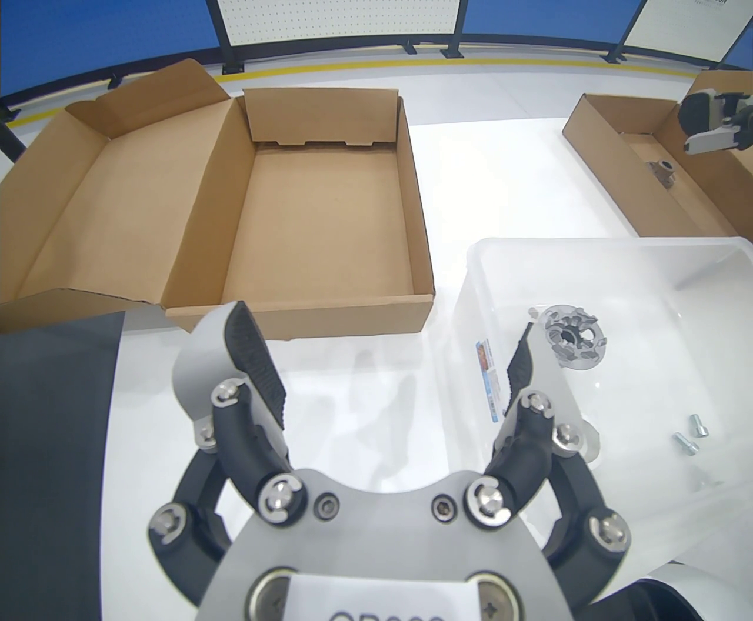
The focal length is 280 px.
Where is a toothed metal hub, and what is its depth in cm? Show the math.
Location: (569, 341)
Edge pixels: (560, 305), (590, 368)
Span in the image = √((590 - 560)² + (368 - 305)²) = 70 px
Actual span ≈ 5.7 cm
Distance from the camera = focal length × actual span / span in the image = 280 × 5.7 / 70 = 22.8 cm
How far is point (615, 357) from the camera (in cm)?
27.9
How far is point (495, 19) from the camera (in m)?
1.425
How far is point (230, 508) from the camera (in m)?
0.218
